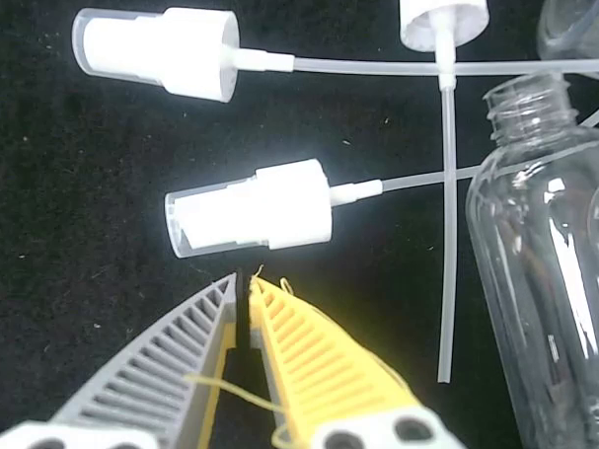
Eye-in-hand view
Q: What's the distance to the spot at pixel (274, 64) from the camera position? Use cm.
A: 12.4 cm
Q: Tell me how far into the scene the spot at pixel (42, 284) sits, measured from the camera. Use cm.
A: 12.8 cm
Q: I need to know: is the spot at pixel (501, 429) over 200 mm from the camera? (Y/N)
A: N
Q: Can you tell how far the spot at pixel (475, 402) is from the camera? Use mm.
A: 132 mm
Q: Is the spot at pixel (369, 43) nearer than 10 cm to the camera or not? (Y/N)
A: N
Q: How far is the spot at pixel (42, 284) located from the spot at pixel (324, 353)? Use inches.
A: 3.5 in
